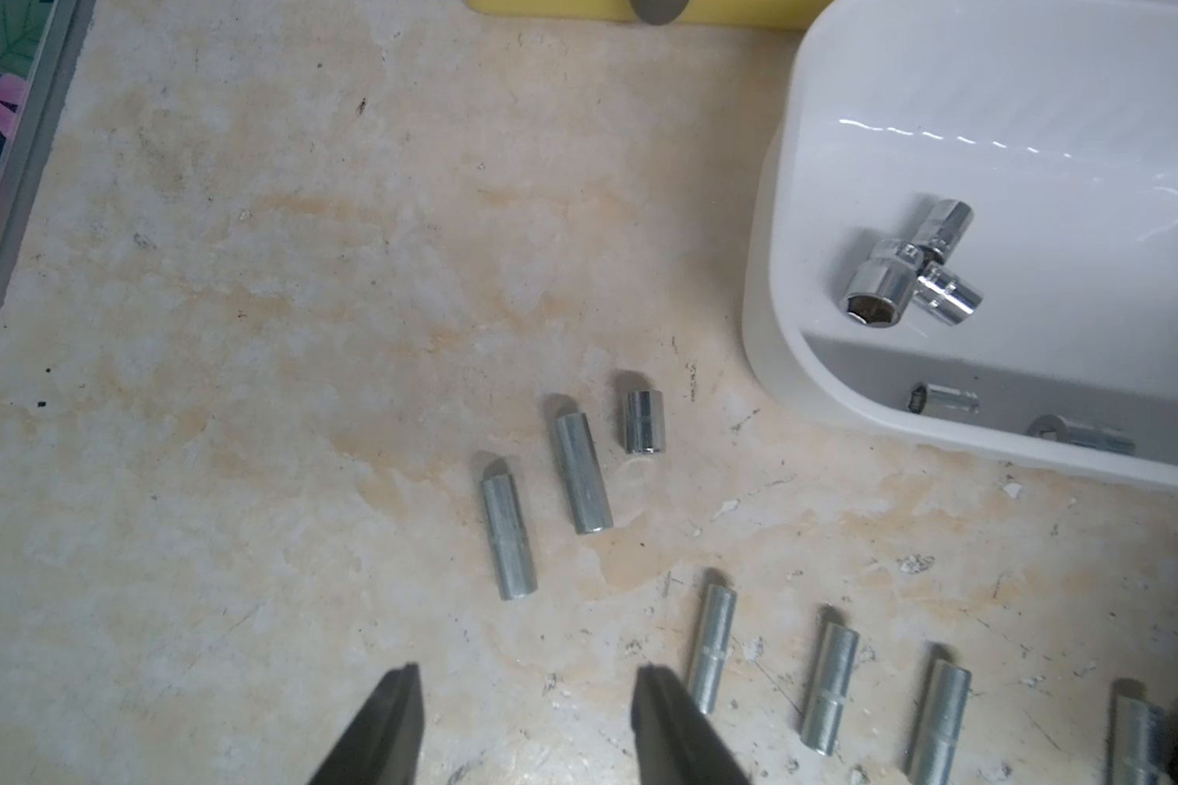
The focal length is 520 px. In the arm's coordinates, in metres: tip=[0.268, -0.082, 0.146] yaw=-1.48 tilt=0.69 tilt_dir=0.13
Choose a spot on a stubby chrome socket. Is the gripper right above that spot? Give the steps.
Stubby chrome socket: pixel (879, 292)
Where the gripper would land: (551, 592)
Gap right in the picture ≈ 0.139 m
Gap up in the picture ≈ 0.116 m
Picture right, in the arm's axes = (cos(yaw), sin(yaw)) = (cos(-1.48), sin(-1.48)) = (0.091, -0.996)
Picture up, in the arm's axes = (-sin(yaw), cos(yaw)) = (0.996, 0.091)
Move = gap right · picture right + gap up · picture up = 0.139 · (0.091, -0.996) + 0.116 · (0.996, 0.091) = (0.128, -0.128) m
Goal = tip + move = (0.268, -0.082) + (0.128, -0.128) = (0.396, -0.210) m
Distance to move = √(0.128² + (-0.128)²) = 0.181 m
Lined up (within 0.02 m)? 0.181 ≥ 0.02, so no
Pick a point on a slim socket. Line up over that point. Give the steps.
Slim socket: pixel (837, 643)
Where the gripper would land: (551, 592)
Gap right in the picture ≈ 0.117 m
Gap up in the picture ≈ -0.017 m
Picture right, in the arm's axes = (cos(yaw), sin(yaw)) = (cos(-1.48), sin(-1.48)) = (0.091, -0.996)
Picture up, in the arm's axes = (-sin(yaw), cos(yaw)) = (0.996, 0.091)
Move = gap right · picture right + gap up · picture up = 0.117 · (0.091, -0.996) + (-0.017) · (0.996, 0.091) = (-0.006, -0.118) m
Goal = tip + move = (0.268, -0.082) + (-0.006, -0.118) = (0.262, -0.200) m
Distance to move = √((-0.006)² + (-0.118)²) = 0.118 m
Lined up already (within 0.02 m)? 0.118 ≥ 0.02, so no
